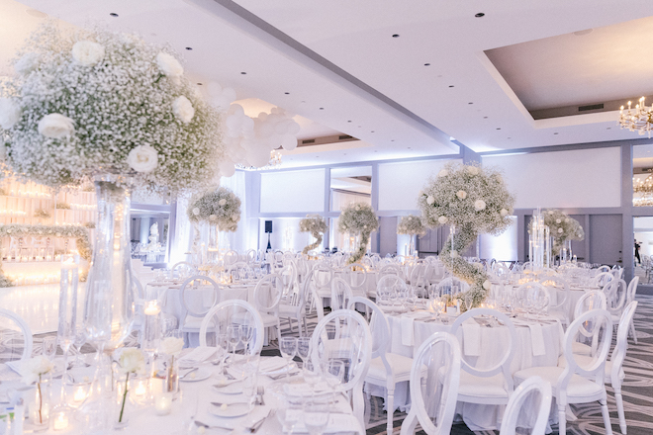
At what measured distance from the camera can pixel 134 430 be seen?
1.57 meters

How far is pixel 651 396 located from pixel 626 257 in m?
10.1

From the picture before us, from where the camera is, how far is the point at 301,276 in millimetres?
11125

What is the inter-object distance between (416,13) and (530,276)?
481cm

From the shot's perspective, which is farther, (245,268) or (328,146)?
(328,146)

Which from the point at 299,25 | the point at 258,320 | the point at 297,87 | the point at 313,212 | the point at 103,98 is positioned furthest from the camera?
the point at 313,212

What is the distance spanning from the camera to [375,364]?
3.58 meters

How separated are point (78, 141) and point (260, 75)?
21.3 feet

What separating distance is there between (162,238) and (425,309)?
1327cm

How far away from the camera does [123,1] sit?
5.20 metres

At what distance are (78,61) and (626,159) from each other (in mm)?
14809

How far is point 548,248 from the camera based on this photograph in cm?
923

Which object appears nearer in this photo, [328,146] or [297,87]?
[297,87]

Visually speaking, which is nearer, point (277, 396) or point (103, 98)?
point (103, 98)

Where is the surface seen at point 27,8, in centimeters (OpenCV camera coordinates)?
(-437, -306, 650)

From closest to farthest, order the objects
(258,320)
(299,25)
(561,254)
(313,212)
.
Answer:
(258,320)
(299,25)
(561,254)
(313,212)

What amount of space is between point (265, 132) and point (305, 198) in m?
10.1

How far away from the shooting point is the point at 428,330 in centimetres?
381

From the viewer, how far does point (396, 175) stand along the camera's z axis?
54.3ft

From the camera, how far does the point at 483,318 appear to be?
3904mm

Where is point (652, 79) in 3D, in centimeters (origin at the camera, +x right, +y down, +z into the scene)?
(703, -298, 959)

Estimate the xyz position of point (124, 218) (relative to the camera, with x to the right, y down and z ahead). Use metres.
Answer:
(-0.82, 0.01, 1.80)

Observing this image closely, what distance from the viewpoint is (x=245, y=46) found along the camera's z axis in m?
6.48
